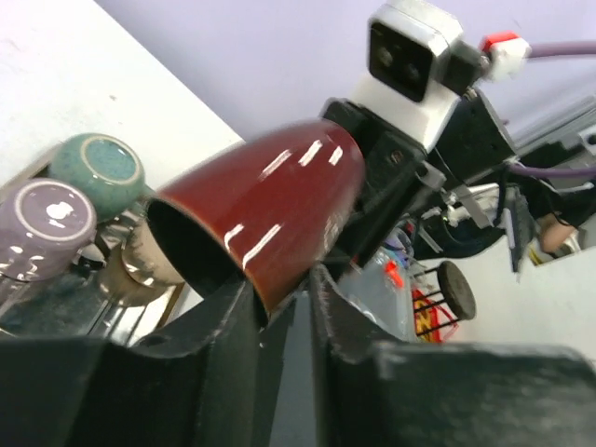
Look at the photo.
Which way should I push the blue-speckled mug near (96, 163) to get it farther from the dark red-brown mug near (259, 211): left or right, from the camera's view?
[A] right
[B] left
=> B
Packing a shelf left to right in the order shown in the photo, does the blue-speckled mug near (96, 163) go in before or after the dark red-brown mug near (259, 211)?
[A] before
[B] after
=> A
